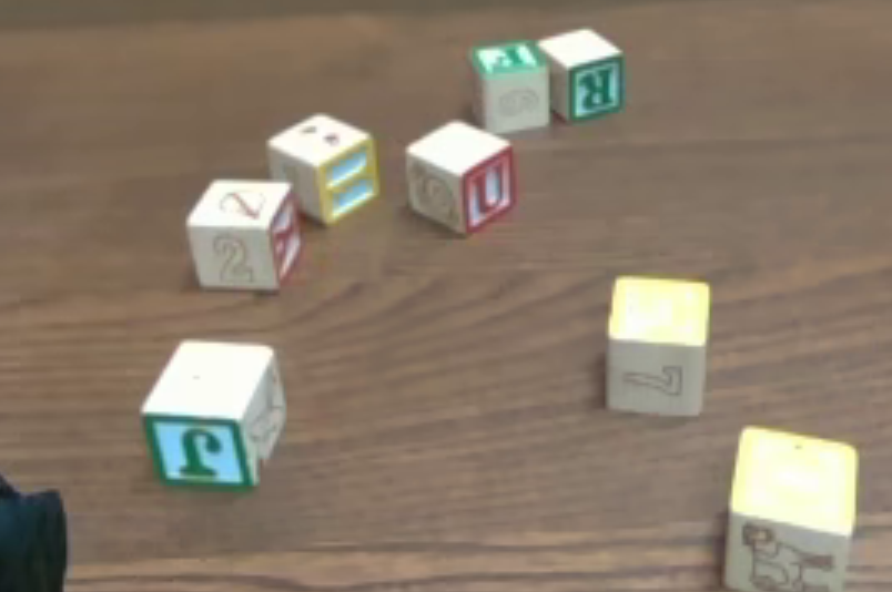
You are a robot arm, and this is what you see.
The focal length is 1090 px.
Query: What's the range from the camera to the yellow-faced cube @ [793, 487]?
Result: Maybe 0.274 m.
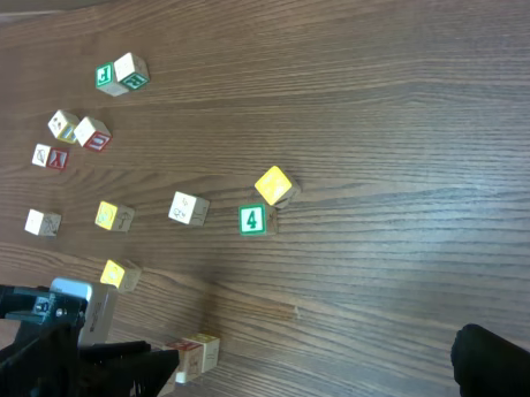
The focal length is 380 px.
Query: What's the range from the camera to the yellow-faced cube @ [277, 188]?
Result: Maybe 0.369 m.
